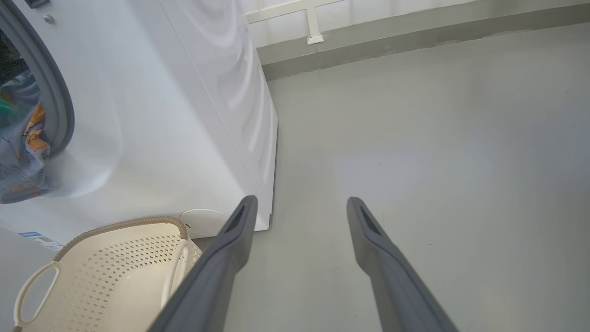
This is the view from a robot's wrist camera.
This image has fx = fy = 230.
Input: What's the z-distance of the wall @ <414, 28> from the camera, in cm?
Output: 75.6 centimeters
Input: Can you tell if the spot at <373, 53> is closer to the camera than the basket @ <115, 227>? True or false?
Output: False
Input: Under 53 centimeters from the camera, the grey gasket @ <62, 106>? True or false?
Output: True
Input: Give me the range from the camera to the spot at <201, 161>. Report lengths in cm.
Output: 29.4 centimeters
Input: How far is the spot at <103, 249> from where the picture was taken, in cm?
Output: 42.8 centimeters
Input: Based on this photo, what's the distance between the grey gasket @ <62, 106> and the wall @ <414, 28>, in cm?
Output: 93.2 centimeters
